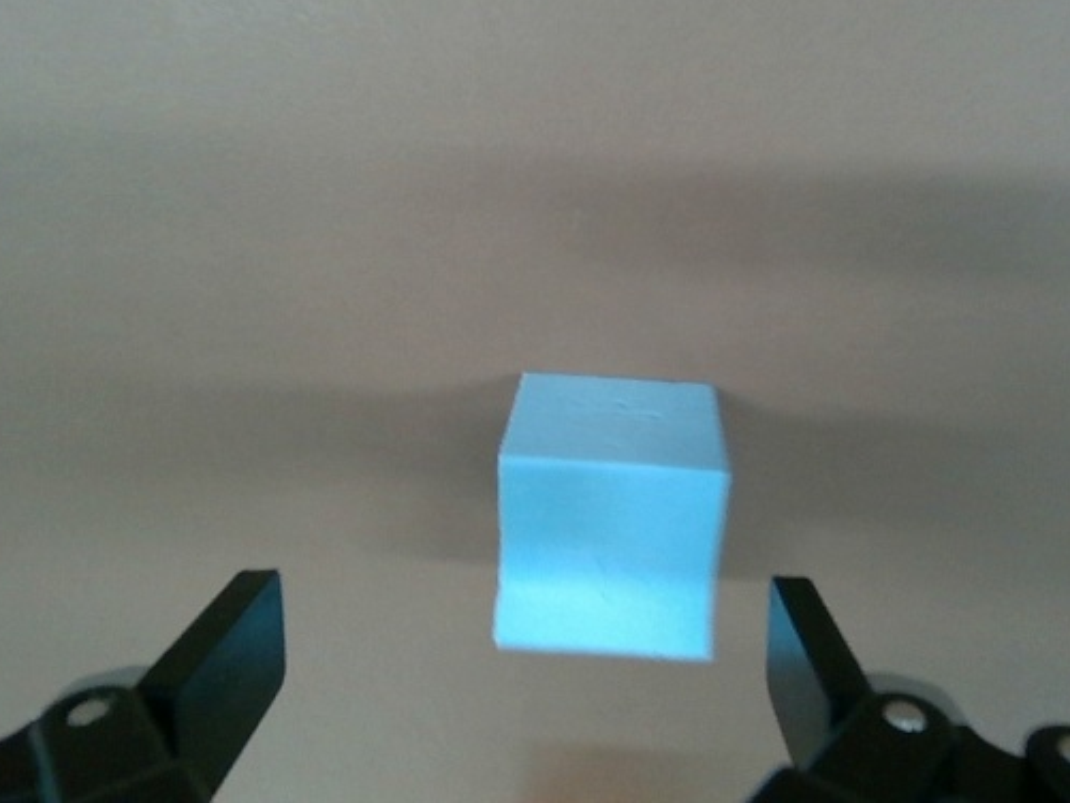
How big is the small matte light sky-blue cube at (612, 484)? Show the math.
Physical size ≈ 8.1 cm
Opposite edges: (602, 652), (619, 379)
Size in pixels = sqrt((619 - 602)^2 + (652 - 379)^2) = 274 px
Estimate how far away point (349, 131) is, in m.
0.253
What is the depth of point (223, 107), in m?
0.252
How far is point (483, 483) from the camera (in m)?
0.285
